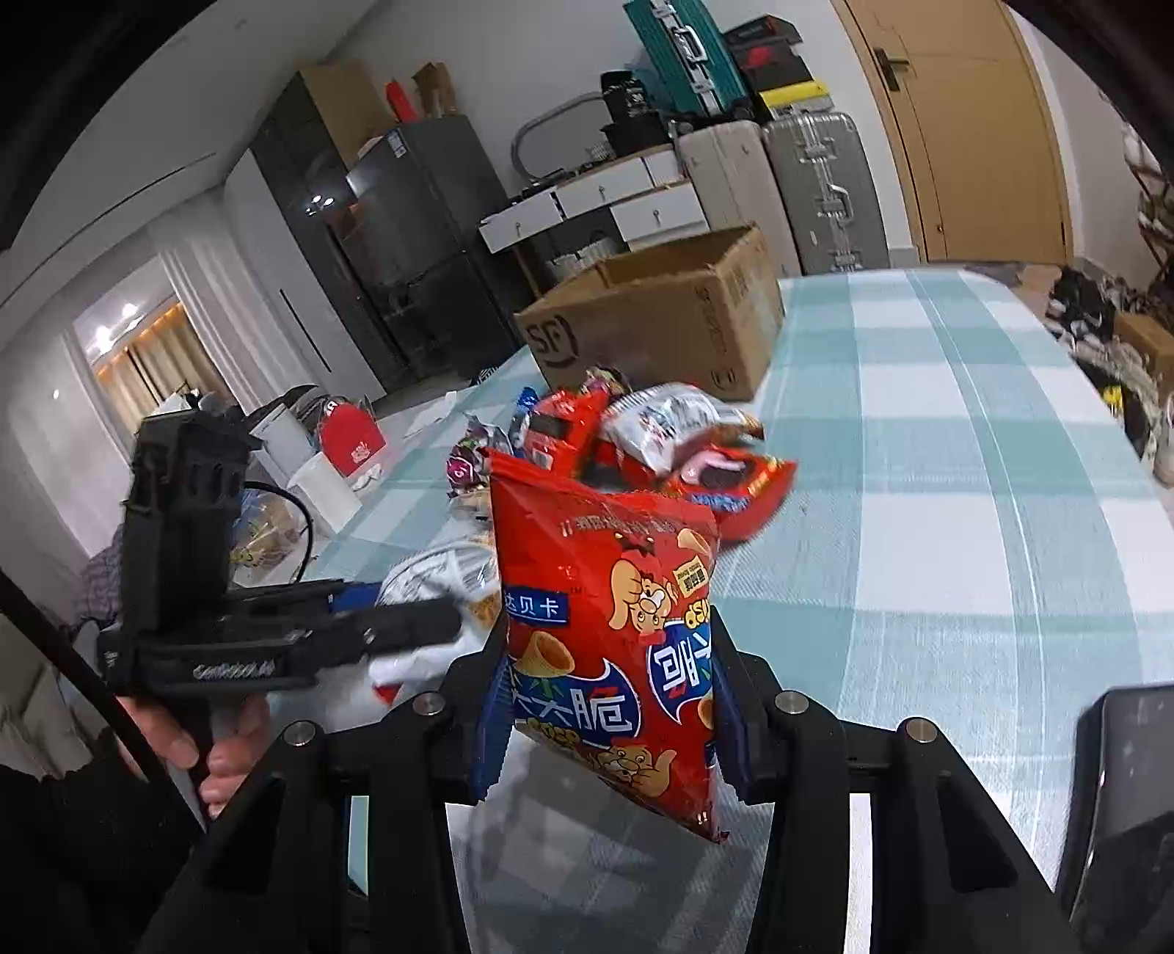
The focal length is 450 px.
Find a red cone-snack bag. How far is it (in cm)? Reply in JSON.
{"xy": [610, 632], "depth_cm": 8.7}
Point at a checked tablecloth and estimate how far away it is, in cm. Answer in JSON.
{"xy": [954, 514], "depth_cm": 16.6}
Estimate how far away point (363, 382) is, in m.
2.739
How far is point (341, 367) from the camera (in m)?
2.687
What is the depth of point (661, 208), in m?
1.433
